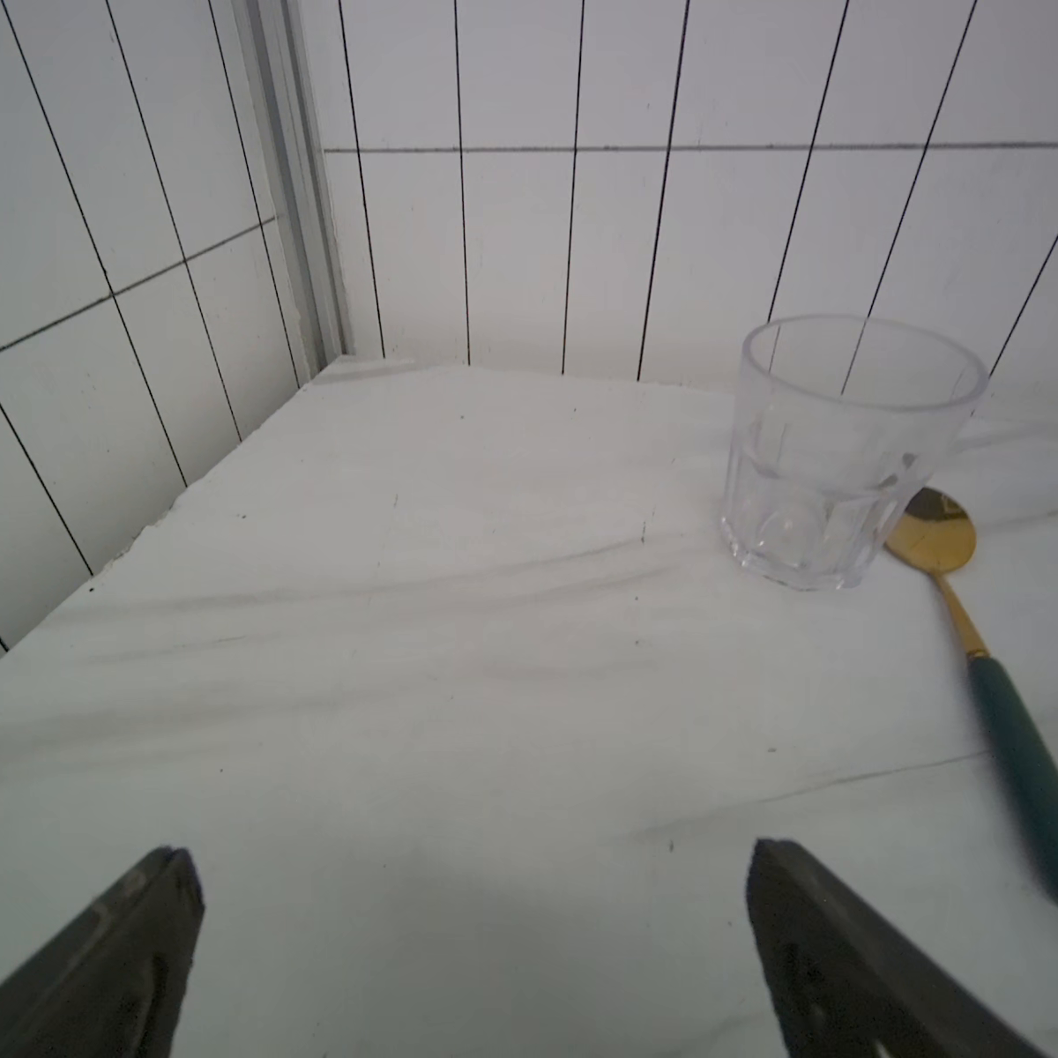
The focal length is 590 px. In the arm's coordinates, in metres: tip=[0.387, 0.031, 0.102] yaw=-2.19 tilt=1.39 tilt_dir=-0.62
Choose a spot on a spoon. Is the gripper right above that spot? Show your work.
Spoon: pixel (1010, 723)
Going straight down, the gripper lands at: (465, 1052)
Offset right in the picture: about 0.185 m
Offset up in the picture: about 0.077 m
Picture right, in the arm's axes = (cos(yaw), sin(yaw)) = (cos(-2.19), sin(-2.19)) = (-0.580, -0.814)
Picture up, in the arm's axes = (-sin(yaw), cos(yaw)) = (0.814, -0.580)
Move = offset right * picture right + offset up * picture up = 0.185 * (-0.580, -0.814) + 0.077 * (0.814, -0.580) = (-0.045, -0.195) m
Target = tip + move = (0.387, 0.031) + (-0.045, -0.195) = (0.342, -0.164) m
Length of the move = sqrt((-0.045)^2 + (-0.195)^2) = 0.200 m
Lined up (within 0.02 m)? 0.200 >= 0.02, so no
